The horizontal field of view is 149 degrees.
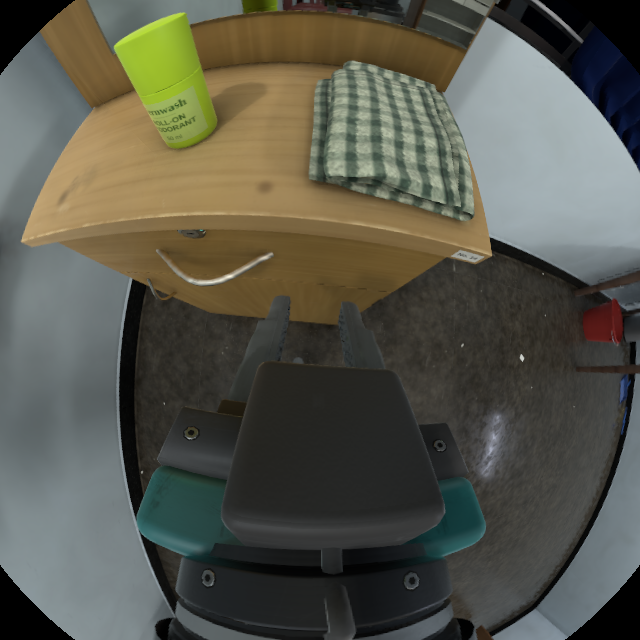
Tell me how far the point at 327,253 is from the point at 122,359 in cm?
84.5

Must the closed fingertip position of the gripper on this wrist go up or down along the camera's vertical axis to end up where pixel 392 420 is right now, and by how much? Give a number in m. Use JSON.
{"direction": "down", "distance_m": 0.025}

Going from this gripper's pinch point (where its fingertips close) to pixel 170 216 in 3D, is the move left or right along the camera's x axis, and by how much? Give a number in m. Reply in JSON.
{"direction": "left", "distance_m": 0.079}

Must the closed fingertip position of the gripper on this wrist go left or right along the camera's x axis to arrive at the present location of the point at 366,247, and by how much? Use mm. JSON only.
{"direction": "right", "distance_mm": 39}

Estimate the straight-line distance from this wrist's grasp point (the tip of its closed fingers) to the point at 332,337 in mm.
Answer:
624

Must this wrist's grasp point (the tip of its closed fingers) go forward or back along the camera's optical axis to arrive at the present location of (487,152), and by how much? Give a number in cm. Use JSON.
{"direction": "forward", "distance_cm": 24.2}

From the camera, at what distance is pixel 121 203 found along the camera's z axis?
10.6 cm

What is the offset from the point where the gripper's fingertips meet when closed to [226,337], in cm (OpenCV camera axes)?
(-30.5, 6.5, 59.3)

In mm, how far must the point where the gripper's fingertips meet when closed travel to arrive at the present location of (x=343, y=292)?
163

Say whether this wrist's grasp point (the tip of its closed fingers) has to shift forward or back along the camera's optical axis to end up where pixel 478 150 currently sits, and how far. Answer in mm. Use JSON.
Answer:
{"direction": "forward", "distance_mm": 248}

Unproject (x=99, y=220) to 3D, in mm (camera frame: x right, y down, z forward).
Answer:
(-146, -66, 104)

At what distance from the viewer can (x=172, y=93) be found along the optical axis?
0.228 feet

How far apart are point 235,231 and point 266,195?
6.2cm

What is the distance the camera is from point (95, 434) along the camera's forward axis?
18.61 inches

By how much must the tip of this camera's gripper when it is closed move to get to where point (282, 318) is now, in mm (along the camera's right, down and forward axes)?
(-17, 6, -34)

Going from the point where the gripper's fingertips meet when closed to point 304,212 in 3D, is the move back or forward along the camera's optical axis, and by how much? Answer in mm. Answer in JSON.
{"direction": "back", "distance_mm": 56}

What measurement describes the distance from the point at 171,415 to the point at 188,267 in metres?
0.716

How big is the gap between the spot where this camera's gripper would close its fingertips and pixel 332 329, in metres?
0.625

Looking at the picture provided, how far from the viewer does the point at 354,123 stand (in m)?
0.099

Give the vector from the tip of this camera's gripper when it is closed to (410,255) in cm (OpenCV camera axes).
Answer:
(7.6, -4.4, 1.2)
